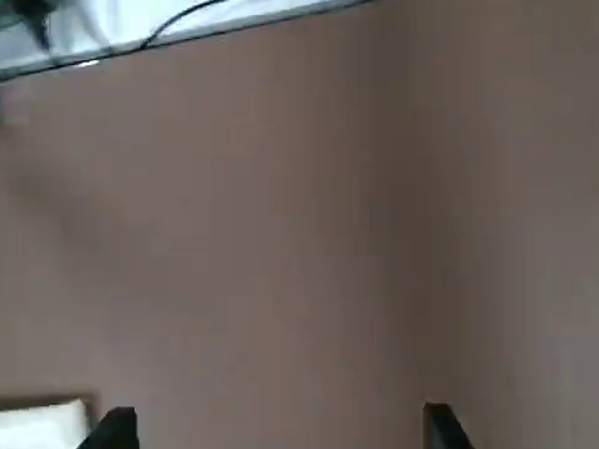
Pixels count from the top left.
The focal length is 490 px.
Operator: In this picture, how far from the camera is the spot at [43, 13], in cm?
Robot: 53.5 cm
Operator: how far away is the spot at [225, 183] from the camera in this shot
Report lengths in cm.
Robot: 50.5 cm
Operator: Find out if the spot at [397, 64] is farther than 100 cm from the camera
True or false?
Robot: False
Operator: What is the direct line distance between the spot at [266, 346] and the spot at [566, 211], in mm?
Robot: 323 mm
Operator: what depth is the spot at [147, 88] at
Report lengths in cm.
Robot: 52.1 cm
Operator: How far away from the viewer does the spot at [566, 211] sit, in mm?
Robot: 460 mm
